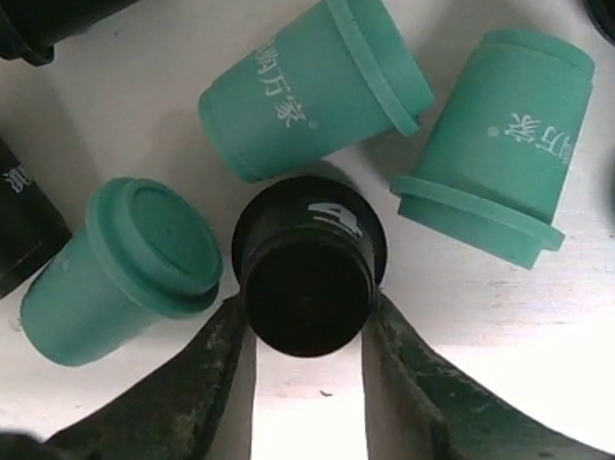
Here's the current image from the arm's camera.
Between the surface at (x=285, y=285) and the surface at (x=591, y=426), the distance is 3.6 inches.
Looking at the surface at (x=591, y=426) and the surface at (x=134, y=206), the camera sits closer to the surface at (x=134, y=206).
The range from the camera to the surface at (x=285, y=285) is 4.9 inches.
